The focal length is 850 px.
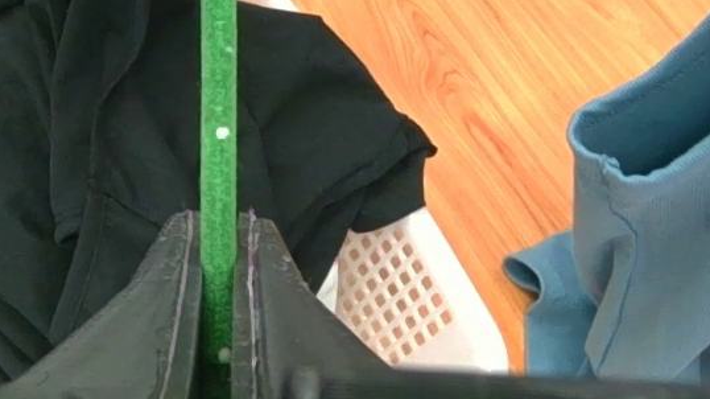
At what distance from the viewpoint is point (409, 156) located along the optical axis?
486mm

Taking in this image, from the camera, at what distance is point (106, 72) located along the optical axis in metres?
0.39

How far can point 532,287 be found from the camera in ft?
1.95

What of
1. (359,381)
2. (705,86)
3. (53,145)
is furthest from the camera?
(53,145)

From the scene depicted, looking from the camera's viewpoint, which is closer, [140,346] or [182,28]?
[140,346]

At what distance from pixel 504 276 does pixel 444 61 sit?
0.18m

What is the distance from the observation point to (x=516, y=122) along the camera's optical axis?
67.3cm

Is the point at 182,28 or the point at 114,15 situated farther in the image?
the point at 182,28

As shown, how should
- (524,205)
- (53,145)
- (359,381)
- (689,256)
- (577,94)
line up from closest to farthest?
(359,381), (53,145), (689,256), (524,205), (577,94)

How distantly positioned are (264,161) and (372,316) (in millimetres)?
141

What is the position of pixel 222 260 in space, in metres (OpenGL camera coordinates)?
(-0.018, -0.008, -0.115)

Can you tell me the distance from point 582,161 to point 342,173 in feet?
0.44

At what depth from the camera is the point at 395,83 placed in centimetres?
65.9

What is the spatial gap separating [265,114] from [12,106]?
12.9cm

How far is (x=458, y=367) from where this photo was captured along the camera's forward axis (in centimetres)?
47.0

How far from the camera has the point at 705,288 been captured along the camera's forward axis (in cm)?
41.4

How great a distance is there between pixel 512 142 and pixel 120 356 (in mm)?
598

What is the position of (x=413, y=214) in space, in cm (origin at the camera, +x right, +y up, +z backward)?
(3.0, -0.8, -48.1)

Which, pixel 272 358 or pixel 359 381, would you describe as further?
pixel 272 358

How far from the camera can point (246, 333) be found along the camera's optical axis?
0.300 ft

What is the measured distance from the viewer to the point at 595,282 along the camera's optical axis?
0.48 metres

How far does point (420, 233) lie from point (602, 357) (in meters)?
0.12

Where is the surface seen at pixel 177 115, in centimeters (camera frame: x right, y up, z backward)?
(-8.8, 4.1, -41.5)
